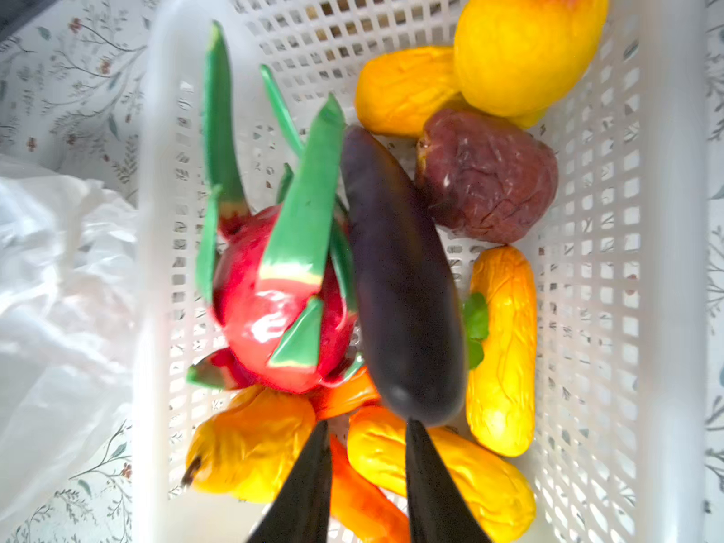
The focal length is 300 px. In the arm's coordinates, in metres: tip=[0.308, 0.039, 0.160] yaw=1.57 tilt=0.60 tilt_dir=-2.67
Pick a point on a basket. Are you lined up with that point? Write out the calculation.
Basket: pixel (610, 464)
Going straight down, the gripper lands at: (387, 405)
Gap right in the image ≈ 0.091 m
Gap up in the image ≈ -0.033 m
Image right, in the arm's axes = (cos(yaw), sin(yaw)) = (cos(1.57), sin(1.57)) = (0.001, 1.000)
Image up, in the arm's axes = (-sin(yaw), cos(yaw)) = (-1.000, 0.001)
Move = gap right × image right + gap up × image up = 0.091 × (0.001, 1.000) + (-0.033) × (-1.000, 0.001) = (0.033, 0.091) m
New position = tip + move = (0.308, 0.039) + (0.033, 0.091) = (0.341, 0.130) m
Distance to move = √(0.033² + 0.091²) = 0.097 m
Lined up (within 0.02 m)? 0.097 ≥ 0.02, so no
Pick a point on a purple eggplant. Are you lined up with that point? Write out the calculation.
Purple eggplant: pixel (405, 285)
Going straight down, the gripper lands at: (387, 405)
Gap right in the image ≈ 0.006 m
Gap up in the image ≈ 0.043 m
Image right, in the arm's axes = (cos(yaw), sin(yaw)) = (cos(1.57), sin(1.57)) = (0.001, 1.000)
Image up, in the arm's axes = (-sin(yaw), cos(yaw)) = (-1.000, 0.001)
Move = gap right × image right + gap up × image up = 0.006 × (0.001, 1.000) + 0.043 × (-1.000, 0.001) = (-0.043, 0.006) m
New position = tip + move = (0.308, 0.039) + (-0.043, 0.006) = (0.265, 0.045) m
Distance to move = √((-0.043)² + 0.006²) = 0.043 m
Lined up (within 0.02 m)? 0.043 ≥ 0.02, so no
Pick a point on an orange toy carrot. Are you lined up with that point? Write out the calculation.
Orange toy carrot: pixel (372, 517)
Going straight down, the gripper lands at: (387, 405)
Gap right in the image ≈ -0.026 m
Gap up in the image ≈ -0.087 m
Image right, in the arm's axes = (cos(yaw), sin(yaw)) = (cos(1.57), sin(1.57)) = (0.001, 1.000)
Image up, in the arm's axes = (-sin(yaw), cos(yaw)) = (-1.000, 0.001)
Move = gap right × image right + gap up × image up = -0.026 × (0.001, 1.000) + (-0.087) × (-1.000, 0.001) = (0.087, -0.026) m
New position = tip + move = (0.308, 0.039) + (0.087, -0.026) = (0.395, 0.013) m
Distance to move = √(0.087² + (-0.026)²) = 0.091 m
Lined up (within 0.02 m)? 0.091 ≥ 0.02, so no
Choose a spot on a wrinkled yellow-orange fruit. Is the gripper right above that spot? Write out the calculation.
Wrinkled yellow-orange fruit: pixel (526, 44)
Going straight down, the gripper lands at: (387, 405)
Gap right in the image ≈ 0.059 m
Gap up in the image ≈ 0.143 m
Image right, in the arm's axes = (cos(yaw), sin(yaw)) = (cos(1.57), sin(1.57)) = (0.001, 1.000)
Image up, in the arm's axes = (-sin(yaw), cos(yaw)) = (-1.000, 0.001)
Move = gap right × image right + gap up × image up = 0.059 × (0.001, 1.000) + 0.143 × (-1.000, 0.001) = (-0.143, 0.059) m
New position = tip + move = (0.308, 0.039) + (-0.143, 0.059) = (0.165, 0.098) m
Distance to move = √((-0.143)² + 0.059²) = 0.155 m
Lined up (within 0.02 m)? 0.155 ≥ 0.02, so no
